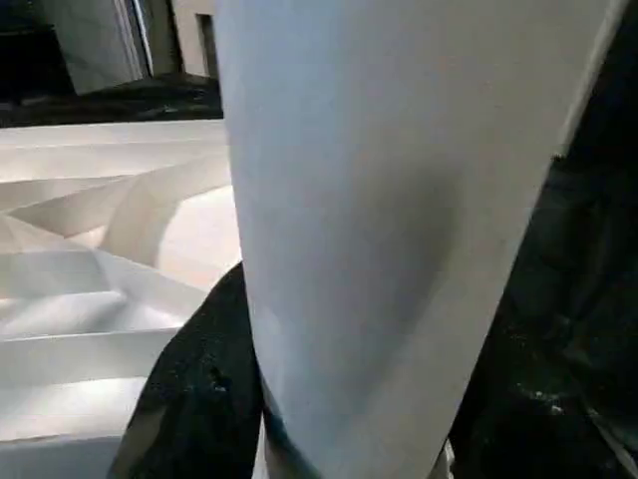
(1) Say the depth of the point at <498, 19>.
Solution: 3.8 centimeters
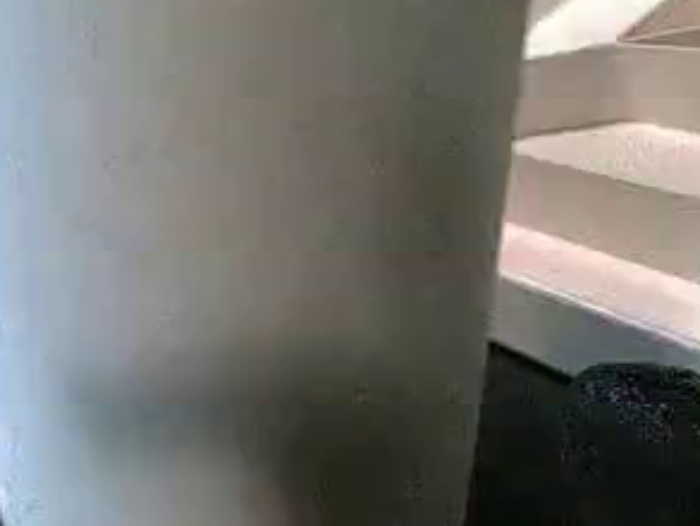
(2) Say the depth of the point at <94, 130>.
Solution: 4.8 centimeters
